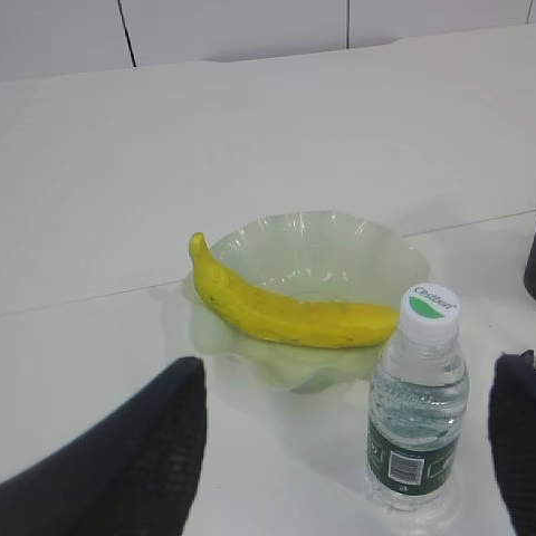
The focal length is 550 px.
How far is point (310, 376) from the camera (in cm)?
42.0
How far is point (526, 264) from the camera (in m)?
0.561
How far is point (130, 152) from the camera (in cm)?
78.0
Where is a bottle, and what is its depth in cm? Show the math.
Location: (417, 414)
Edges: (373, 379), (467, 401)
Size in pixels = √((467 - 373)² + (401 - 379)²) = 97 px
Real size ≈ 5.6 cm
Distance = focal length · real size / size in pixels = 550 · 5.6 / 97 = 31.8 cm
